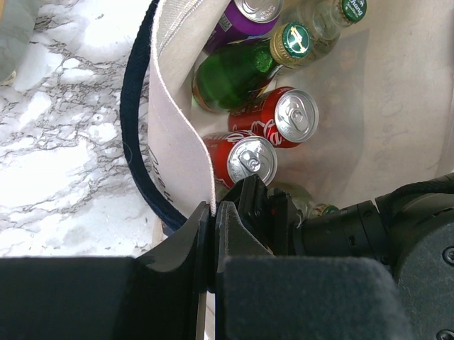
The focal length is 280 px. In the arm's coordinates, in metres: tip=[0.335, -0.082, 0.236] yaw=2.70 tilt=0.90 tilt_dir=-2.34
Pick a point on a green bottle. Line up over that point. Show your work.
Green bottle: at (232, 77)
Where the gripper would land: (157, 182)
Offset right in the picture ≈ 0.051 m
Offset up in the picture ≈ 0.104 m
Picture right, in the arm's axes = (cos(yaw), sin(yaw)) = (cos(2.70), sin(2.70)) = (-0.904, 0.427)
Picture up, in the arm's axes = (-sin(yaw), cos(yaw)) = (-0.427, -0.904)
Move = offset right × picture right + offset up × picture up = 0.051 × (-0.904, 0.427) + 0.104 × (-0.427, -0.904) = (-0.091, -0.072) m
Goal = tip + move = (0.335, -0.082) + (-0.091, -0.072) = (0.244, -0.154) m
Length of the move = √((-0.091)² + (-0.072)²) = 0.116 m
Lined up already (within 0.02 m)? 0.116 ≥ 0.02, so no
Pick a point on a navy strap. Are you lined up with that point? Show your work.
Navy strap: at (166, 212)
Where the gripper would land: (157, 182)
Offset right in the picture ≈ -0.020 m, ignoring height (the point only appears right of the landing spot because of the viewpoint)
Offset up in the picture ≈ -0.007 m
Picture right, in the arm's axes = (cos(yaw), sin(yaw)) = (cos(2.70), sin(2.70)) = (-0.904, 0.427)
Picture up, in the arm's axes = (-sin(yaw), cos(yaw)) = (-0.427, -0.904)
Move = offset right × picture right + offset up × picture up = -0.020 × (-0.904, 0.427) + (-0.007) × (-0.427, -0.904) = (0.021, -0.002) m
Goal = tip + move = (0.335, -0.082) + (0.021, -0.002) = (0.356, -0.084) m
Length of the move = √(0.021² + (-0.002)²) = 0.021 m
Lined up (within 0.02 m)? 0.021 ≥ 0.02, so no
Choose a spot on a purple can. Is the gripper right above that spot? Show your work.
Purple can: at (246, 18)
Where the gripper would land: (157, 182)
Offset right in the picture ≈ 0.066 m
Offset up in the picture ≈ 0.162 m
Picture right, in the arm's axes = (cos(yaw), sin(yaw)) = (cos(2.70), sin(2.70)) = (-0.904, 0.427)
Picture up, in the arm's axes = (-sin(yaw), cos(yaw)) = (-0.427, -0.904)
Move = offset right × picture right + offset up × picture up = 0.066 × (-0.904, 0.427) + 0.162 × (-0.427, -0.904) = (-0.129, -0.118) m
Goal = tip + move = (0.335, -0.082) + (-0.129, -0.118) = (0.206, -0.200) m
Length of the move = √((-0.129)² + (-0.118)²) = 0.175 m
Lined up (within 0.02 m)? 0.175 ≥ 0.02, so no
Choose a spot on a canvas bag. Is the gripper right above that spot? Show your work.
Canvas bag: at (380, 88)
Where the gripper would land: (157, 182)
Offset right in the picture ≈ 0.185 m
Offset up in the picture ≈ 0.095 m
Picture right, in the arm's axes = (cos(yaw), sin(yaw)) = (cos(2.70), sin(2.70)) = (-0.904, 0.427)
Picture up, in the arm's axes = (-sin(yaw), cos(yaw)) = (-0.427, -0.904)
Move = offset right × picture right + offset up × picture up = 0.185 × (-0.904, 0.427) + 0.095 × (-0.427, -0.904) = (-0.208, -0.007) m
Goal = tip + move = (0.335, -0.082) + (-0.208, -0.007) = (0.127, -0.089) m
Length of the move = √((-0.208)² + (-0.007)²) = 0.208 m
Lined up (within 0.02 m)? 0.208 ≥ 0.02, so no
